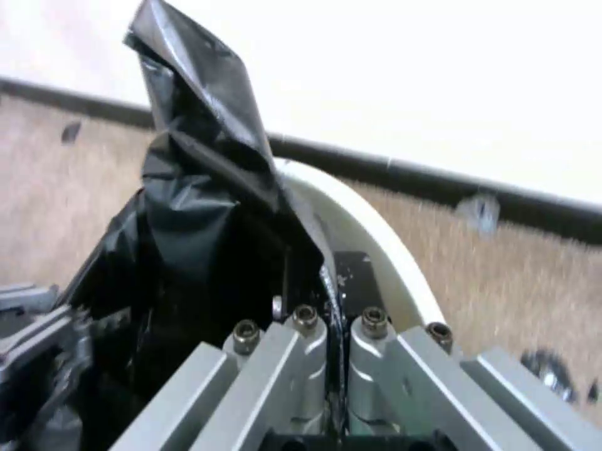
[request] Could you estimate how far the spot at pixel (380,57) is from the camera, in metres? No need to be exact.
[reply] The camera is 0.39 metres from the spot at pixel (380,57).
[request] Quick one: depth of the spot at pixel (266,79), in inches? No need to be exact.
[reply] Depth: 19 inches.
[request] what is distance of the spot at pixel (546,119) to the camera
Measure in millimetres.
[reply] The spot at pixel (546,119) sits about 349 millimetres away.
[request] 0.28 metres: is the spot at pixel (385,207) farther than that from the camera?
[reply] yes
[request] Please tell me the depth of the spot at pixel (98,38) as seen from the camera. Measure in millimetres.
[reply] Roughly 573 millimetres from the viewpoint.
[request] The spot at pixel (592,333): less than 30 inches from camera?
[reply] yes
